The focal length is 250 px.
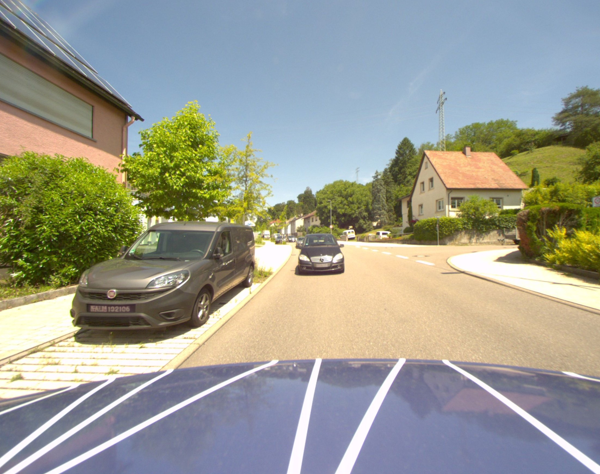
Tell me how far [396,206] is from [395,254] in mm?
40576

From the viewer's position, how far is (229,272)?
5490mm

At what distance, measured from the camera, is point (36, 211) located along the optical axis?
5.87 meters

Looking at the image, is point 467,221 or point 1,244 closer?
point 1,244

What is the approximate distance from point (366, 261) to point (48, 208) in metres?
12.3

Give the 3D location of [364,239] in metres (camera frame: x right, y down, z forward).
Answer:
(9.55, 0.41, 35.64)

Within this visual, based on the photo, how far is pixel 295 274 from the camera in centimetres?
1059

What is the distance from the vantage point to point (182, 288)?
3881 millimetres

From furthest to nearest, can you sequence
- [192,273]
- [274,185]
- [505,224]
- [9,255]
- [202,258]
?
1. [505,224]
2. [274,185]
3. [9,255]
4. [202,258]
5. [192,273]

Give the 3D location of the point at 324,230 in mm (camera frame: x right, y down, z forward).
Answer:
(5719, -1556, 56147)

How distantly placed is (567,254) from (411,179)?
67.2m

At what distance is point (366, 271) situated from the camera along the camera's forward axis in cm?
1039

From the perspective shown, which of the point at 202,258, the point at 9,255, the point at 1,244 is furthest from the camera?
the point at 1,244

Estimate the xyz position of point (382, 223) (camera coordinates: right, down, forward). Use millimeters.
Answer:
(17738, -2815, 51674)

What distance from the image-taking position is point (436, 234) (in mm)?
23288

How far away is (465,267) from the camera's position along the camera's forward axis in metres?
9.77

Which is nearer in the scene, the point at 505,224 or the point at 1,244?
the point at 1,244

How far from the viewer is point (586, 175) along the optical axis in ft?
105

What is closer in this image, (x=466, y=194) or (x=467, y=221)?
(x=467, y=221)

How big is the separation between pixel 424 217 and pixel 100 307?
32.0 m

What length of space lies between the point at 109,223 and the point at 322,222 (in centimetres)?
5541

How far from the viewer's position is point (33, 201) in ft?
19.3

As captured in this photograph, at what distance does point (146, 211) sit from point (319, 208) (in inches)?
1894
